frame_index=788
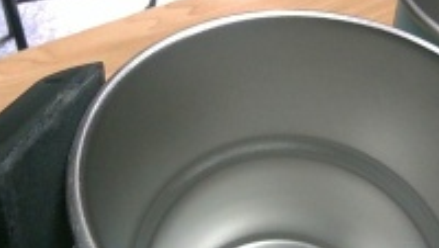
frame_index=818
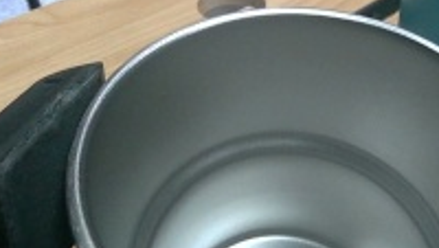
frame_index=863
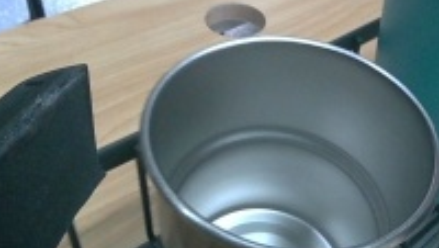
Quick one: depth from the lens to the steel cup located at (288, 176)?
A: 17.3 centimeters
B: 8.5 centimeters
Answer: A
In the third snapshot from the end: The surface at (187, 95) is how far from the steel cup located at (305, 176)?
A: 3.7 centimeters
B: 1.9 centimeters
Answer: A
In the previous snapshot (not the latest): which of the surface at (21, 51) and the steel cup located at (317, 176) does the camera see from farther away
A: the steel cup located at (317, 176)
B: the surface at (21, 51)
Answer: B
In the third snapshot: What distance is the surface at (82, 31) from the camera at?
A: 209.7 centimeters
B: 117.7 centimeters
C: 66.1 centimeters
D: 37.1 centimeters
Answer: D
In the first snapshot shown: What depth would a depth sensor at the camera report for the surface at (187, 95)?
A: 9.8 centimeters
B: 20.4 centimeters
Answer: A
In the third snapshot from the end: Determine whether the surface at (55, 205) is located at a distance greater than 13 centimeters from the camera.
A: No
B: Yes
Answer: A
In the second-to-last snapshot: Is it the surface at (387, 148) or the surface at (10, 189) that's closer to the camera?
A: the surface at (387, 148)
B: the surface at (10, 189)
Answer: B
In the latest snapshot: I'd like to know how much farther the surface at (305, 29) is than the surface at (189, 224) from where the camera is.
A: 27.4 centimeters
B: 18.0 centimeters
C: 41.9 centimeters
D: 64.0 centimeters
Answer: A
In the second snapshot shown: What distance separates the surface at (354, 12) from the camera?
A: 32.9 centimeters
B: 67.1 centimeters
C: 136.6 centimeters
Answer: A
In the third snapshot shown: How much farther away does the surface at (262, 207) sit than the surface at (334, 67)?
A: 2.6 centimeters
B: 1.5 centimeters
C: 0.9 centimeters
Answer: A
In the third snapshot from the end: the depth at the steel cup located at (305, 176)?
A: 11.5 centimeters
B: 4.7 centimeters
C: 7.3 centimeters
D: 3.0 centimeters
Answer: A
